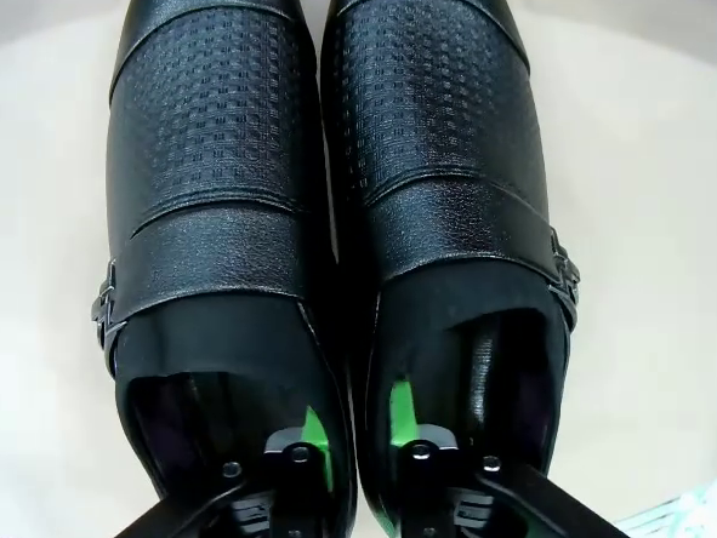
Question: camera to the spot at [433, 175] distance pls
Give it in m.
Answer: 0.116m

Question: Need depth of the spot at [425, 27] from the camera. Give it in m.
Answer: 0.126m

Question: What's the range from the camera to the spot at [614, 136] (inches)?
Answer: 7.6in

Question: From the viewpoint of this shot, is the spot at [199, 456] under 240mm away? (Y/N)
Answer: Y

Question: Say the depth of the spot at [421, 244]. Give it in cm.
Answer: 10.7cm

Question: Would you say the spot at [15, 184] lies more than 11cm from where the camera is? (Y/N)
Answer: Y

